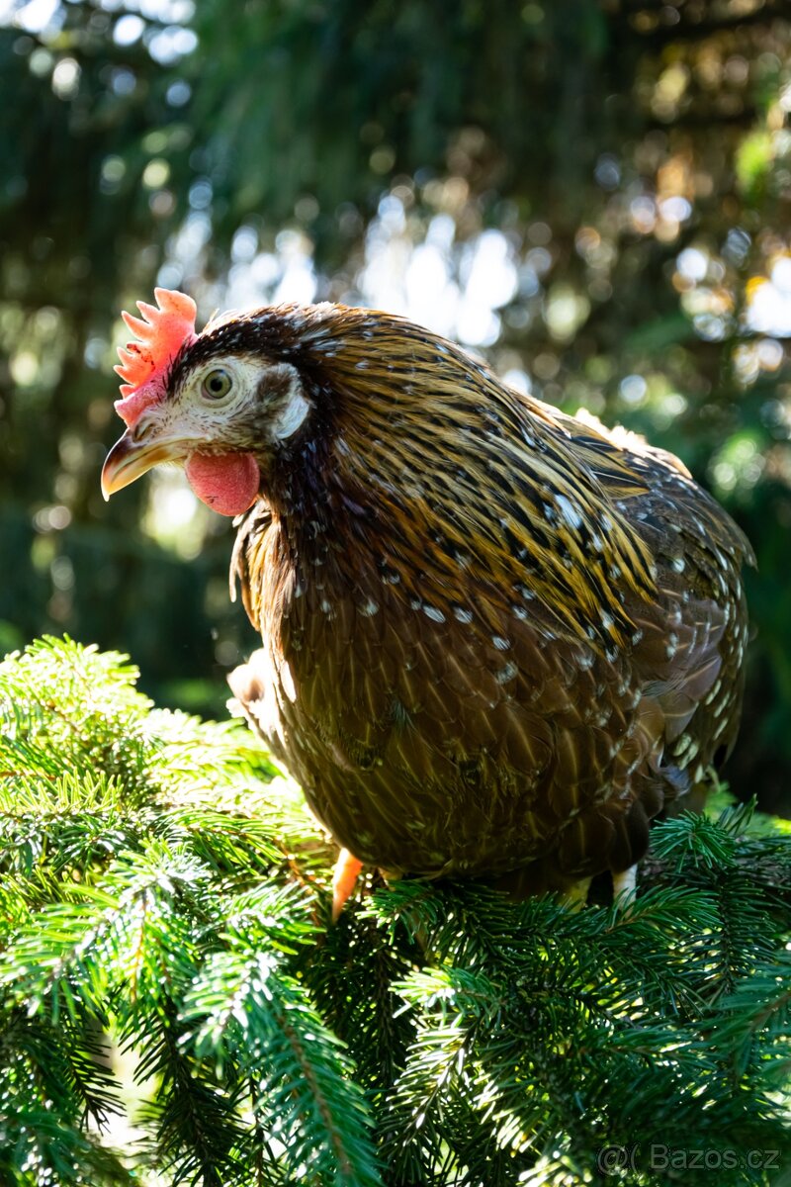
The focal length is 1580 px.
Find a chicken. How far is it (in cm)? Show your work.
Position in the image: (448, 589)
Edge pixels: (140, 304), (666, 802)
Span in the image = √((666 − 140)² + (802 − 304)²) = 724 px
Physical span ≈ 26.0 cm
Distance from the camera = focal length × physical span ÷ span in the image = 1580 × 26.0 ÷ 724 = 56.7 cm
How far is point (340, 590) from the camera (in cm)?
55.2
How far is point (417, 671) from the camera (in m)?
0.546
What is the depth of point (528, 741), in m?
0.555
